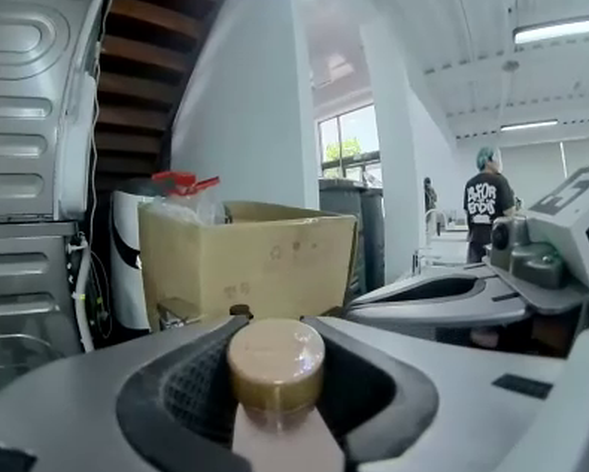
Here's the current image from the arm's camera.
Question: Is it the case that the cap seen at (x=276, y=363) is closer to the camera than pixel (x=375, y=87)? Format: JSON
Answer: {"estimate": true}

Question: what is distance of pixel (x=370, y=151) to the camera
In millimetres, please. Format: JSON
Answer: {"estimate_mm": 3759}

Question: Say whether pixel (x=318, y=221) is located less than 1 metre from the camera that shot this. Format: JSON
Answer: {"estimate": true}

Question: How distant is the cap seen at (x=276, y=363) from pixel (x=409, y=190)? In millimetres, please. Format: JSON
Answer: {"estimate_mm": 1558}

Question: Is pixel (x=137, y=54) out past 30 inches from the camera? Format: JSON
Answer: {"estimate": true}

